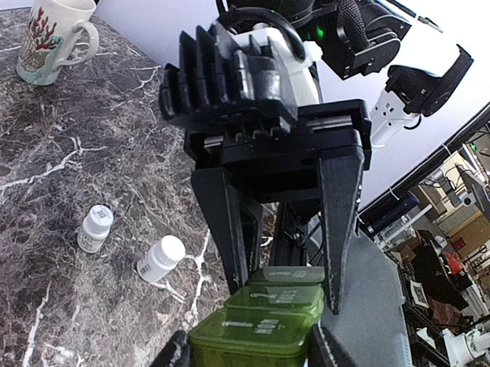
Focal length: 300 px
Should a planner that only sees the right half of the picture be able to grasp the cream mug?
No.

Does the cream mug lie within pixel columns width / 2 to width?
No.

